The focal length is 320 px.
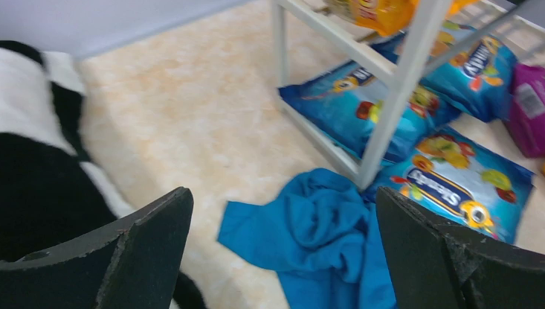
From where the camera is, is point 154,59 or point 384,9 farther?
point 154,59

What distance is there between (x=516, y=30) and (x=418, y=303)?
0.70 metres

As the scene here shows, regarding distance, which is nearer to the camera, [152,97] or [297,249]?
[297,249]

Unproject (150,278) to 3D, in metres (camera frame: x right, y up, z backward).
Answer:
(-0.039, -0.040, -0.104)

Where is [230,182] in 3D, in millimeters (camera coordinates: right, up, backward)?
(-56, -37, -436)

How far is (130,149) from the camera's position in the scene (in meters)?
0.46

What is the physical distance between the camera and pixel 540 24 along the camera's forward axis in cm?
63.4

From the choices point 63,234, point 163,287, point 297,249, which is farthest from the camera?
point 297,249

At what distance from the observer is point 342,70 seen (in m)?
0.46

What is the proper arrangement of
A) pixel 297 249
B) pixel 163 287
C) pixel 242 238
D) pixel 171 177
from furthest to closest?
pixel 171 177 > pixel 242 238 > pixel 297 249 > pixel 163 287

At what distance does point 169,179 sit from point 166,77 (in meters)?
0.19

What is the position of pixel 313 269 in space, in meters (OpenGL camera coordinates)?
(0.043, -0.121, -0.336)

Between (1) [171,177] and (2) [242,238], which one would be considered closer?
(2) [242,238]

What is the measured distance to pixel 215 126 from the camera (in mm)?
481

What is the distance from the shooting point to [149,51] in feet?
1.83

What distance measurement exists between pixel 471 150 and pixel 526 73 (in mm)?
148

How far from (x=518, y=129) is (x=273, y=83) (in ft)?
1.22

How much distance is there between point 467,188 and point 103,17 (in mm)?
613

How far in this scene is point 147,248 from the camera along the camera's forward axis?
101 mm

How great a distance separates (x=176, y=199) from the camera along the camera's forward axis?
13.0cm

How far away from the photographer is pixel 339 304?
33.4cm

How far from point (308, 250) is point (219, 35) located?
41.5 cm

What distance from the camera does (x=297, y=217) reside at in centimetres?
36.8
